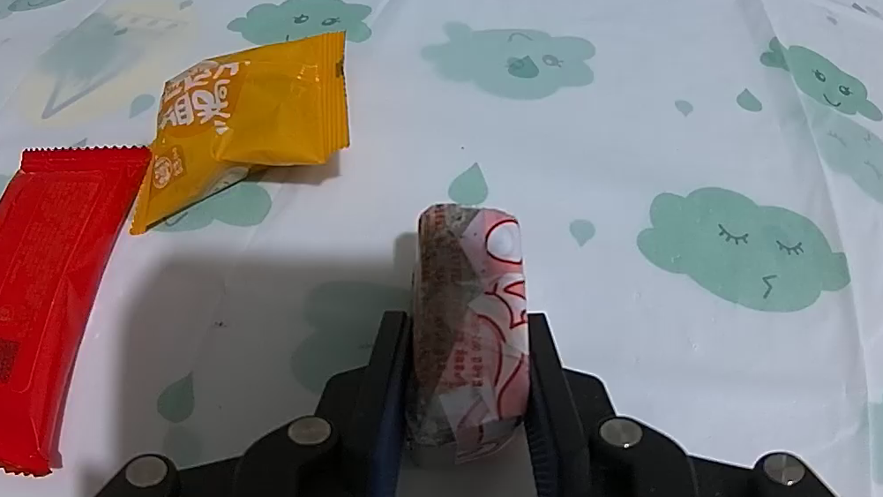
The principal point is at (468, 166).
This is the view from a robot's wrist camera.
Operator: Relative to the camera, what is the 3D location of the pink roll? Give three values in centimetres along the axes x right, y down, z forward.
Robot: (0.2, 2.3, 10.1)
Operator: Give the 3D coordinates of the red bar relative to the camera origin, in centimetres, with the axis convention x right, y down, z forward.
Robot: (-12.3, 3.2, 11.6)
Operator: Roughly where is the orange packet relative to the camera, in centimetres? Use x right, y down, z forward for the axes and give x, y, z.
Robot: (-5.7, -1.8, 14.6)
